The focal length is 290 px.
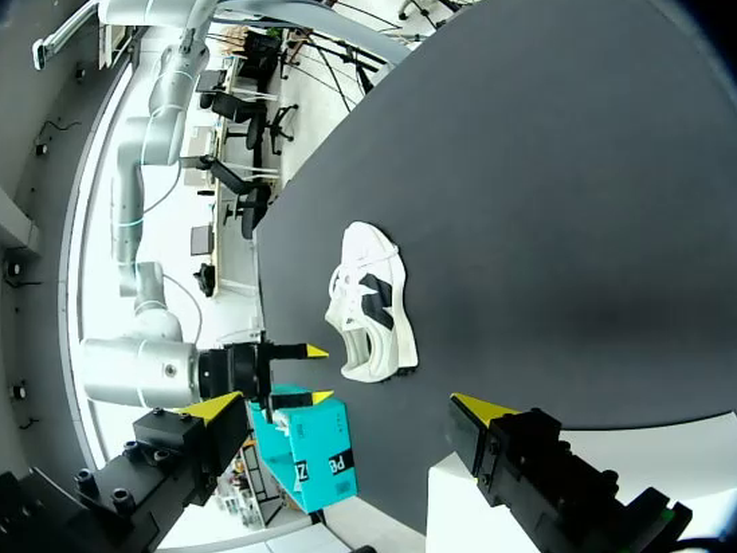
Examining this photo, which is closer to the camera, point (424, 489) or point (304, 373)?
point (424, 489)

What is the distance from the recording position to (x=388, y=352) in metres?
0.44

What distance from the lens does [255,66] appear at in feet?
10.85

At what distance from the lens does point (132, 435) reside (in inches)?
80.46

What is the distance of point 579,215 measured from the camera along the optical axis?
0.26 meters

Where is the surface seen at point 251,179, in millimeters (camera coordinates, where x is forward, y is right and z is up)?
(3316, -1493, 1287)

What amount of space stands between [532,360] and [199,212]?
12.389 ft

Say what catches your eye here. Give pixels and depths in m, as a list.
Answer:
- teal shoebox (317, 453): 0.572 m
- sneaker (371, 299): 0.447 m

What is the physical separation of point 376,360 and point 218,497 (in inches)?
147.63

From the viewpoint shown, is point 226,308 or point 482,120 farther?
point 226,308

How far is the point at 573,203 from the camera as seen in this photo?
0.858 ft

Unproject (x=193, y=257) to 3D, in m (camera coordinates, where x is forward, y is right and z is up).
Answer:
(2.968, -2.102, 0.262)

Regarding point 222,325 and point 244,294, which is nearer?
point 222,325

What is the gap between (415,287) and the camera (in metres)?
0.47

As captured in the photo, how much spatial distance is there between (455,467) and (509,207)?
12.60 inches

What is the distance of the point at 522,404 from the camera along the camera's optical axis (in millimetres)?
309

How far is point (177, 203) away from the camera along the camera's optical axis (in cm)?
294.4

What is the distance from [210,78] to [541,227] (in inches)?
197.46
